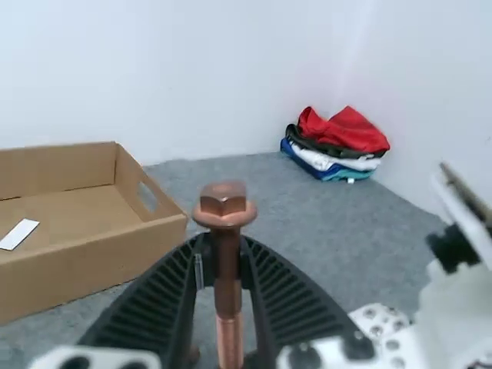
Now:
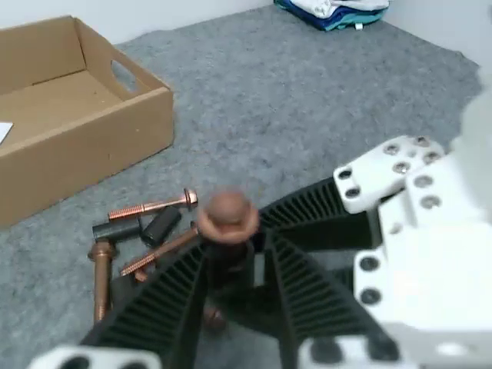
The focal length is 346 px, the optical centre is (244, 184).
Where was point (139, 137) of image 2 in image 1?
[150, 253]
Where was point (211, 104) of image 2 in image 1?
hidden
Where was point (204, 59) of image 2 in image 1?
hidden
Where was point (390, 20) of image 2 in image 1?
[377, 178]
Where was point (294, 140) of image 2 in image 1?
hidden
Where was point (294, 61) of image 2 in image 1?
[293, 203]
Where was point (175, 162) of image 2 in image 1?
hidden
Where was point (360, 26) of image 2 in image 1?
[351, 180]
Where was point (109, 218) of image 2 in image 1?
hidden
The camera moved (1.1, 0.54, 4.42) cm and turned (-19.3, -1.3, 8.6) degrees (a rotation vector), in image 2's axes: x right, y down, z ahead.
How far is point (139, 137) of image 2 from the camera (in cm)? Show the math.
In image 1: (150, 253)
Lens distortion: small
With the camera's turn undone = (150, 253) rotated by (19.3, 1.3, -8.6) degrees = (162, 148)
Shift in x = 162 − 139 = 23 px
Pixels from centre = 162 − 244 = -82 px
Depth = (focal length × move right − pixels from centre × move ahead) ÷ shift = (346 × 1.1 − (-82) × 4.42) ÷ 23 = (380.6 − (-362.44)) ÷ 23 = 743.04 ÷ 23 = 32.3 cm
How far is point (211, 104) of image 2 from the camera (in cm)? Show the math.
In image 1: hidden, so can't triangulate
Depth ≈ 41.9 cm
